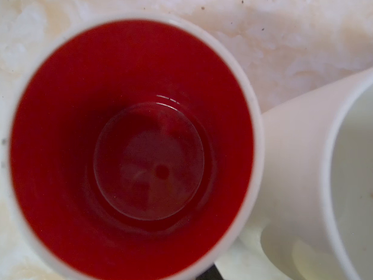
Compute the depth of the red mug near (133, 150) in camera coordinates. Measured from the camera, the red mug near (133, 150) is 127 mm away.
In the gripper's own coordinates, how far up or down is the red mug near (133, 150) from its approach axis? To line the gripper up with the red mug near (133, 150) in its own frame, it must move 28 mm up.
Which way, and how far, should the hand shift sideways to be centered on the red mug near (133, 150)? The left/right gap between the gripper fingers and the red mug near (133, 150) measures 19 mm left.
